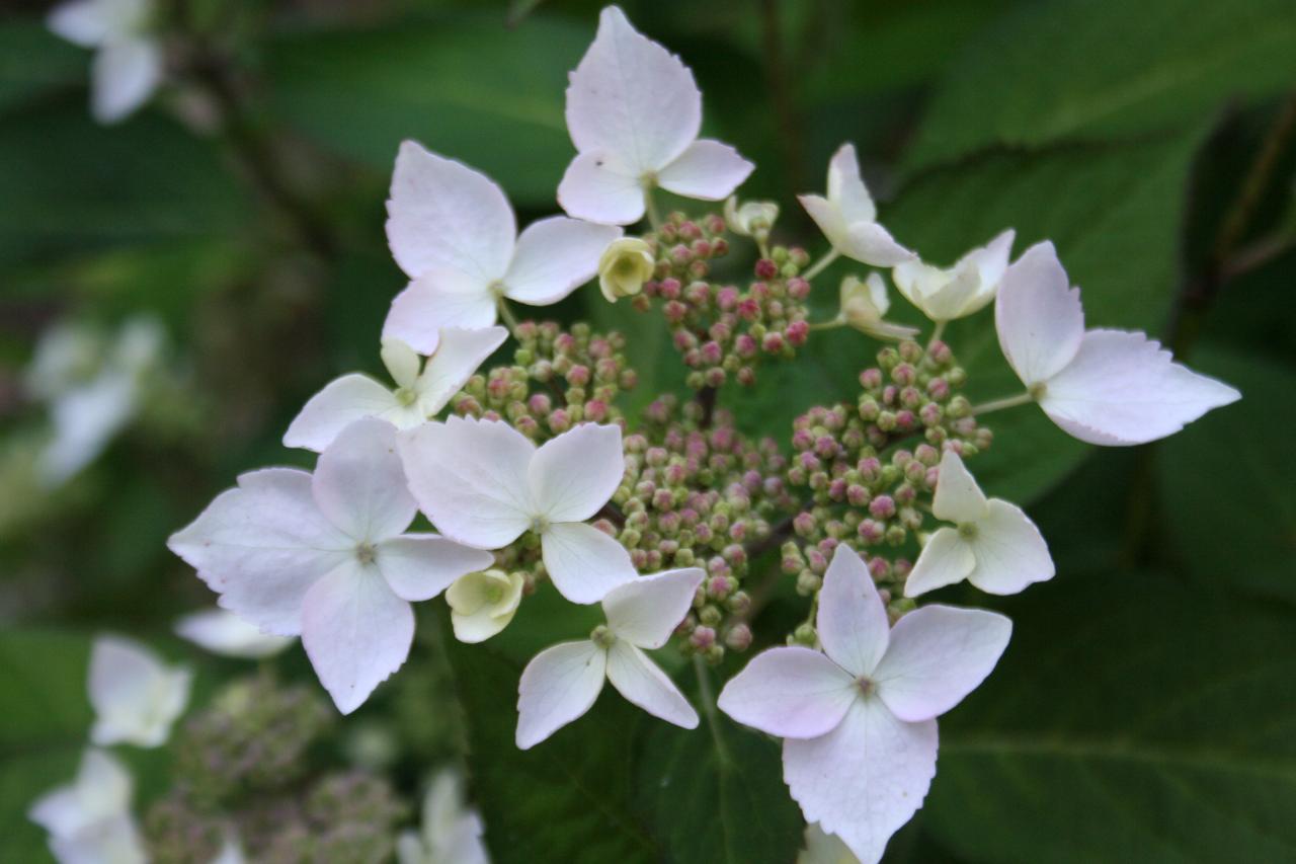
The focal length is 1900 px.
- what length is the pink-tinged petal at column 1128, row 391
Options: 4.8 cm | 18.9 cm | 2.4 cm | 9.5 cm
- 2.4 cm
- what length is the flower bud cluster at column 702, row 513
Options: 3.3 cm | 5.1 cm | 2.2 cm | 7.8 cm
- 3.3 cm
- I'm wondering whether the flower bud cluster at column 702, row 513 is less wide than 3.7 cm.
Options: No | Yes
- Yes
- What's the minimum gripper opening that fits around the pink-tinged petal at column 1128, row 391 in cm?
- 1.4 cm
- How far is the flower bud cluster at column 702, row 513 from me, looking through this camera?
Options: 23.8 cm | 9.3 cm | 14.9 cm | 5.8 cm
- 23.8 cm
